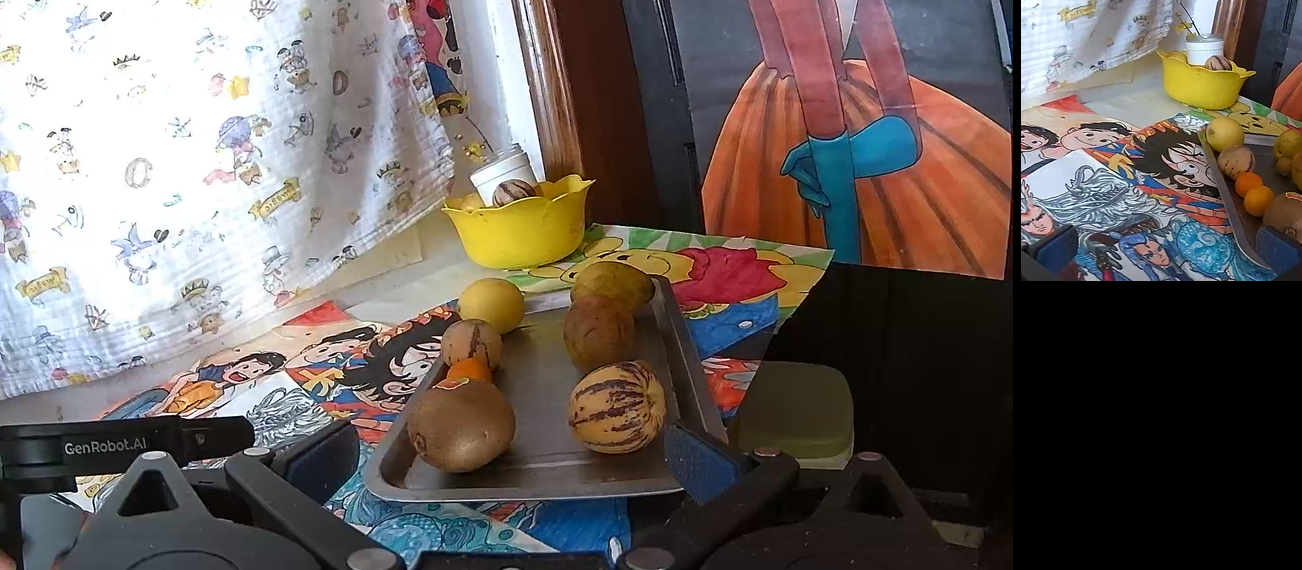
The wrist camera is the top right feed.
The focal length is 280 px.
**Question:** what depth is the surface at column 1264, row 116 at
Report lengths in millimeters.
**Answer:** 628 millimeters

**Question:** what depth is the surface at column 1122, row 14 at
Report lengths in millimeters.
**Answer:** 483 millimeters

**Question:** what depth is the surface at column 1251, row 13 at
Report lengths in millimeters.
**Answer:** 761 millimeters

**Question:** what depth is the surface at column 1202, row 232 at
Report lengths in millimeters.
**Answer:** 247 millimeters

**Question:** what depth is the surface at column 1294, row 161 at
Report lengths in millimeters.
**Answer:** 348 millimeters

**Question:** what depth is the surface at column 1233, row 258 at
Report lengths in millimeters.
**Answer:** 223 millimeters

